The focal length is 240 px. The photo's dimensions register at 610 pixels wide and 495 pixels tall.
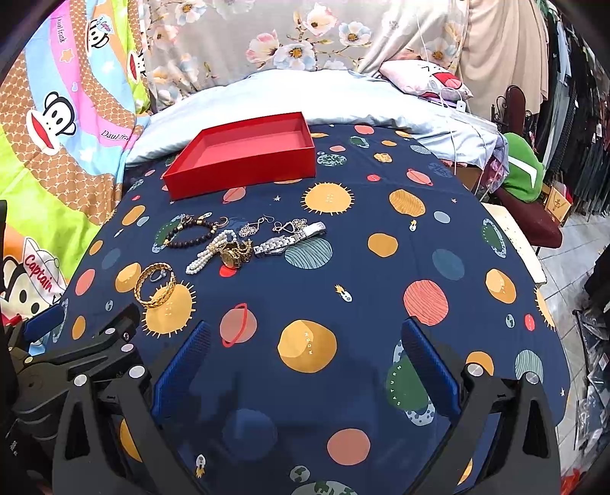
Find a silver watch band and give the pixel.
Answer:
(290,238)

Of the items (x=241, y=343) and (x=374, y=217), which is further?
(x=374, y=217)

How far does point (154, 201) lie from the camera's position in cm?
35.2

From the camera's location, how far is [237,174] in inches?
12.76

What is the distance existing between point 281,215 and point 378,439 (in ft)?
0.86

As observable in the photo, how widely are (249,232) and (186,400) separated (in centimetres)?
19.5

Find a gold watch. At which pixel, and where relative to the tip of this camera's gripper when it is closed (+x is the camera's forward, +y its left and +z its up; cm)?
[233,255], offset (10.1, 7.5, 3.7)

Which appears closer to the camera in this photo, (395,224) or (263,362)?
(263,362)

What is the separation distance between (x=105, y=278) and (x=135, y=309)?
187mm

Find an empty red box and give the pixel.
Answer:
(248, 152)

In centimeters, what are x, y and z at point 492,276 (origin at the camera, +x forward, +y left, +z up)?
(20.6, -21.0, -2.3)

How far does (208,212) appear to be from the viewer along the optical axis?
0.31 metres

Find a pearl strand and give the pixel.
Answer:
(208, 253)

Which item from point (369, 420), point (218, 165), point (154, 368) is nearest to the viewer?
point (154, 368)

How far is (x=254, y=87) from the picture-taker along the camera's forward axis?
2.926 feet

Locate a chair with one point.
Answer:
(532, 228)

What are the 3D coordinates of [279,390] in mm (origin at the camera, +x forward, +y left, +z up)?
(158, 20, -101)

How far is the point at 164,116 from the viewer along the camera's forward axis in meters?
0.75

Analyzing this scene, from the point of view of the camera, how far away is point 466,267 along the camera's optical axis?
218 millimetres

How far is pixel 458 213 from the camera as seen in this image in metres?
0.28

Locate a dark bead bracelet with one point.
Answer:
[191, 234]

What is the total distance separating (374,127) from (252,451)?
0.63 m

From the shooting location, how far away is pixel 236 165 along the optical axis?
0.31 metres
